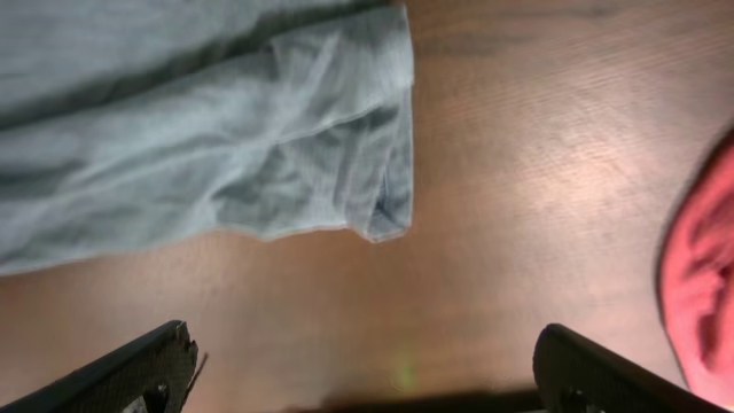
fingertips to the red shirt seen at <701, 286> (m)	0.27
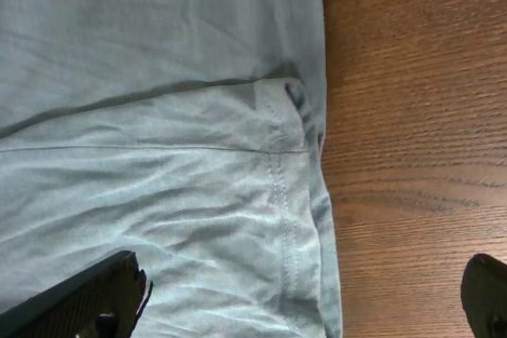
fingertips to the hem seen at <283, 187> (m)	0.09
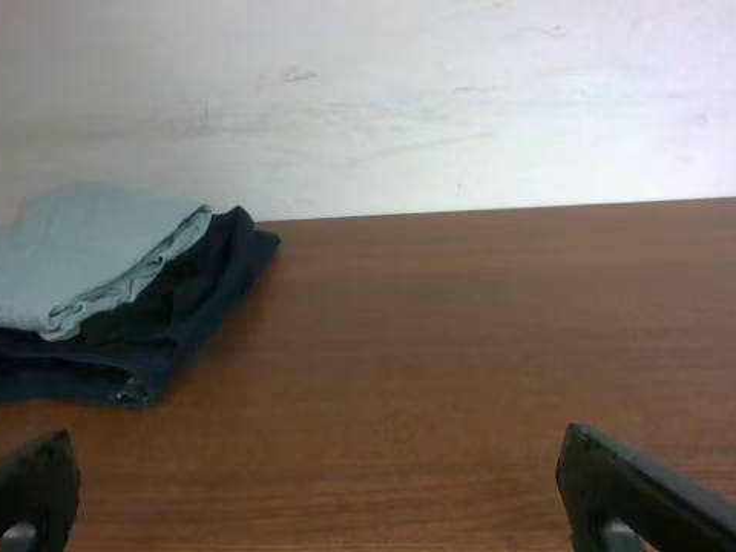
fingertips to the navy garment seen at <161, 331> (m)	0.29
